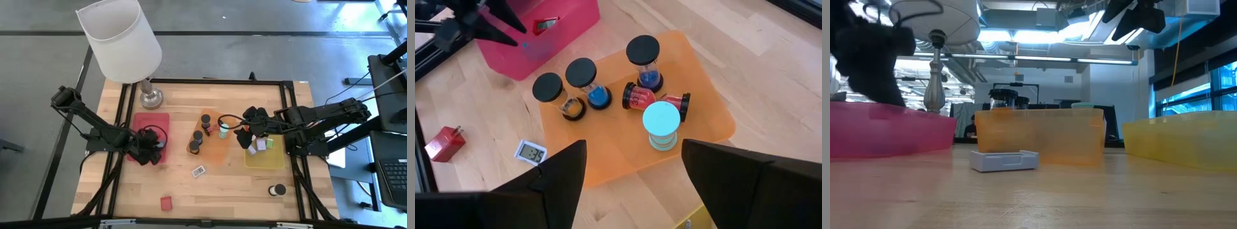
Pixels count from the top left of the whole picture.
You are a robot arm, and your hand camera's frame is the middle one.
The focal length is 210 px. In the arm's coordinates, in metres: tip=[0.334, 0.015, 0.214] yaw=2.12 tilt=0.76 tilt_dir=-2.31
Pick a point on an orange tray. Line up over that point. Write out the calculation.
Orange tray: at (701, 121)
Spot straight below the gripper: (662, 177)
Error right in the picture ≈ 0.067 m
Error up in the picture ≈ 0.085 m
Picture right, in the arm's axes = (cos(yaw), sin(yaw)) = (cos(2.12), sin(2.12)) = (-0.522, 0.853)
Picture up, in the arm's axes = (-sin(yaw), cos(yaw)) = (-0.853, -0.522)
Move = error right * picture right + error up * picture up = 0.067 * (-0.522, 0.853) + 0.085 * (-0.853, -0.522) = (-0.107, 0.013) m
Goal = tip + move = (0.334, 0.015) + (-0.107, 0.013) = (0.227, 0.028) m
Distance to move = sqrt((-0.107)^2 + 0.013^2) = 0.108 m
Lined up already (within 0.02 m)? 0.108 >= 0.02, so no
